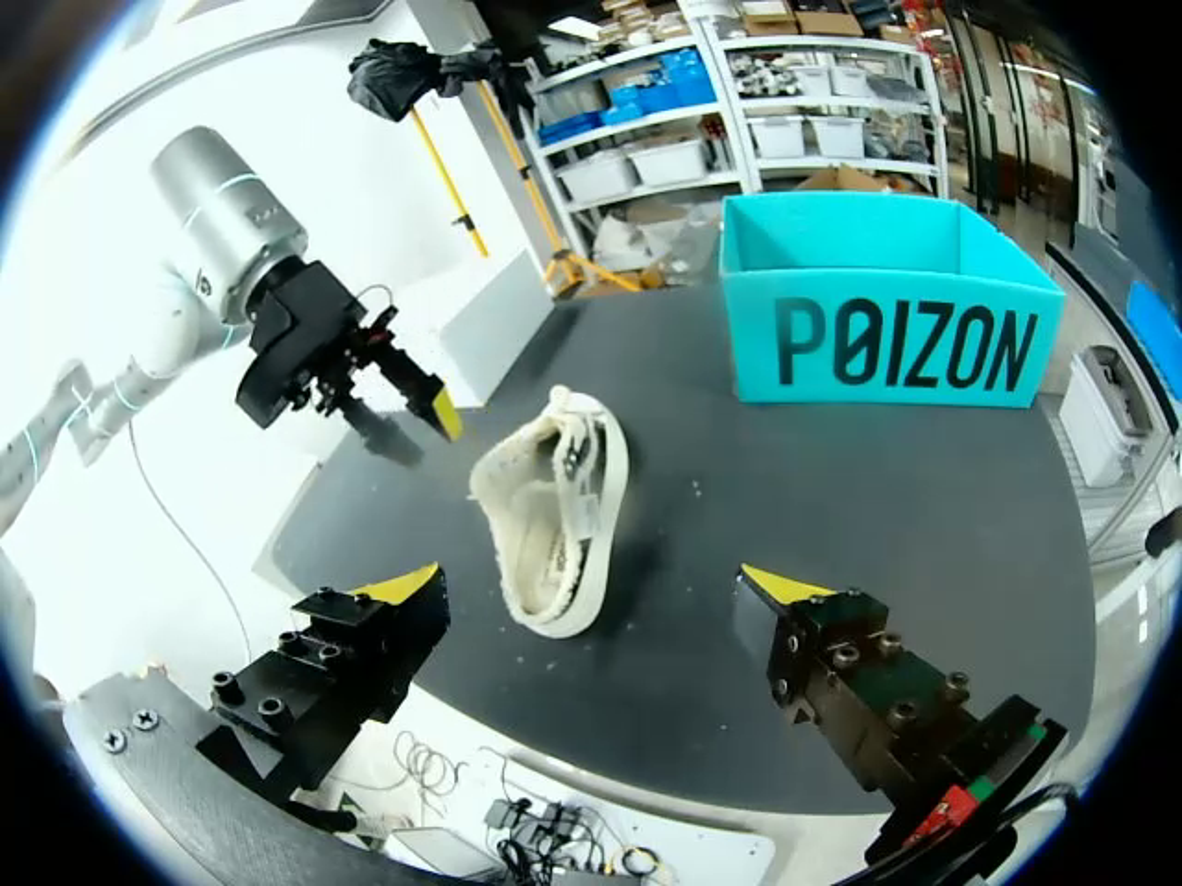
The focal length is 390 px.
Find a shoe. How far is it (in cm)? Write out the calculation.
Position in the image: (564, 462)
Edge pixels: (473, 495), (616, 524)
Apparent size = sqrt((616 - 473)^2 + (524 - 495)^2) = 146 px
True size ≈ 12.6 cm
Depth = focal length * true size / apparent size = 390 * 12.6 / 146 = 33.7 cm
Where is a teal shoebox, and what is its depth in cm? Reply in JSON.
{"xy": [863, 296], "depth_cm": 26.4}
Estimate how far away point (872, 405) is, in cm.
34.0
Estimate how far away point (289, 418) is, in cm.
119.0
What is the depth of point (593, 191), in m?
2.04
